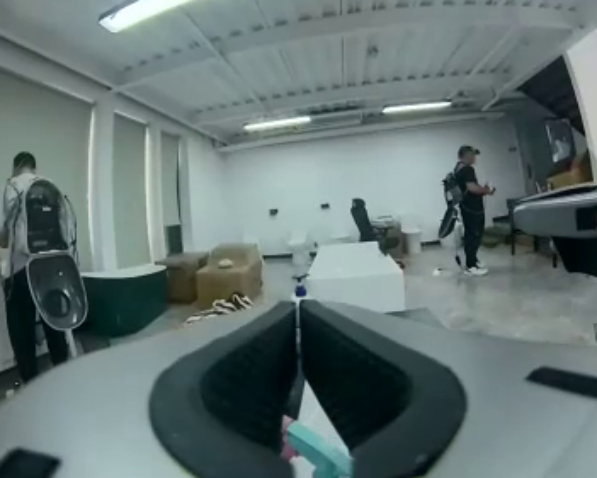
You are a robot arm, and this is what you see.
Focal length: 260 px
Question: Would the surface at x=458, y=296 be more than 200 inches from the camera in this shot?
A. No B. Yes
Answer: A.

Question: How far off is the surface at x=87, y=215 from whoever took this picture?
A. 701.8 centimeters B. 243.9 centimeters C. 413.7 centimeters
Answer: B.

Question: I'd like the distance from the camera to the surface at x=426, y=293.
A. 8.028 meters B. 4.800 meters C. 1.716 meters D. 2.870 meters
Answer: D.

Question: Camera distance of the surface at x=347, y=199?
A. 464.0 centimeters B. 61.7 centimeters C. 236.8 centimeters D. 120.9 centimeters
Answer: A.

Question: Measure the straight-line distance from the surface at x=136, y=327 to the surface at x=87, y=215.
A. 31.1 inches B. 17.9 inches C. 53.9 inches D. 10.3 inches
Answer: C.

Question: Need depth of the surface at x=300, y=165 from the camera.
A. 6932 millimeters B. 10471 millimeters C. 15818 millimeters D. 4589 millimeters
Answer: D.

